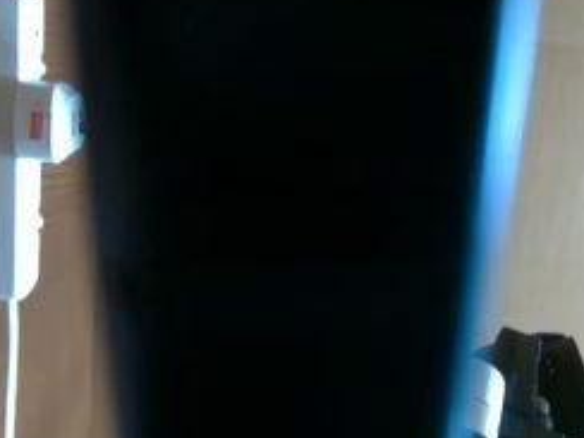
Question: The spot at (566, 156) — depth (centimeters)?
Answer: Somewhere near 96.6 centimeters.

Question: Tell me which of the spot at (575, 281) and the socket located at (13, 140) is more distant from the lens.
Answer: the spot at (575, 281)

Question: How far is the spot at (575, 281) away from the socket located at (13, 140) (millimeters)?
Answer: About 750 millimeters.

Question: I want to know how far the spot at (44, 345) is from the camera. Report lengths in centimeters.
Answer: Roughly 70.7 centimeters.

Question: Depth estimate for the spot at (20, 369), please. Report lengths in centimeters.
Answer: It's roughly 63.4 centimeters from the lens.

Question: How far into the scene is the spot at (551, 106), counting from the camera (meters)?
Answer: Roughly 0.953 meters from the viewpoint.

